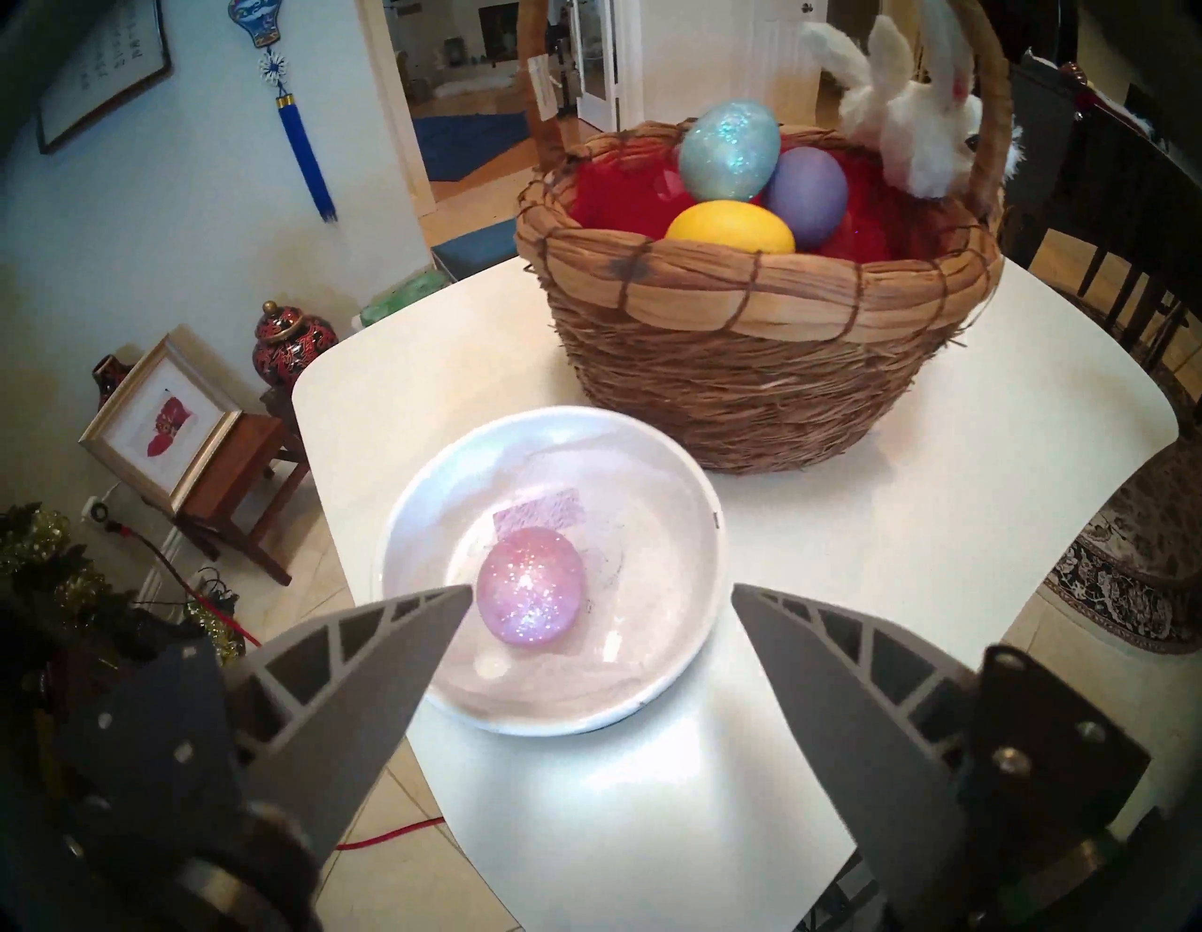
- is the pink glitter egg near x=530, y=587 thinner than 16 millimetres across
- no
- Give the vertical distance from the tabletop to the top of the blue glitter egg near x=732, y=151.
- Its top is 156 millimetres up.
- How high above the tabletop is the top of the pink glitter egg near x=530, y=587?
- It reaches 55 millimetres.
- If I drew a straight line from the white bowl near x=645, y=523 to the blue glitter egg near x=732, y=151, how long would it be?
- I'd say 164 millimetres.
